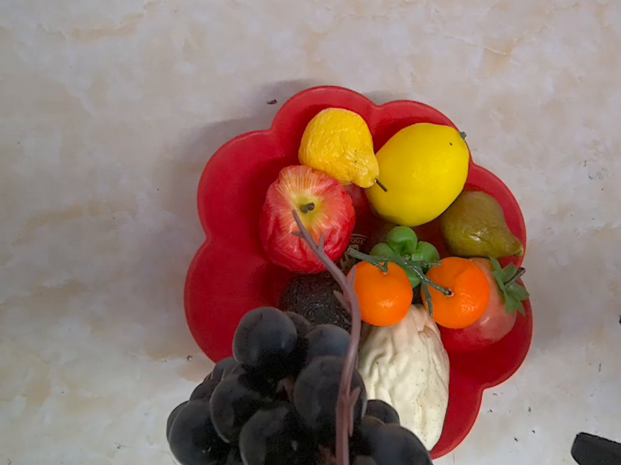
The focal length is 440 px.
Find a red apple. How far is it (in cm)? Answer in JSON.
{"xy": [307, 193], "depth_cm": 28.8}
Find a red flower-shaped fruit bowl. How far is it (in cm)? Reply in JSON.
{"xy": [234, 283], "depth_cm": 29.8}
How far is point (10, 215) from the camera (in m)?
0.304
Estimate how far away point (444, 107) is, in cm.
41.9
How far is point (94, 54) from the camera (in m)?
0.348
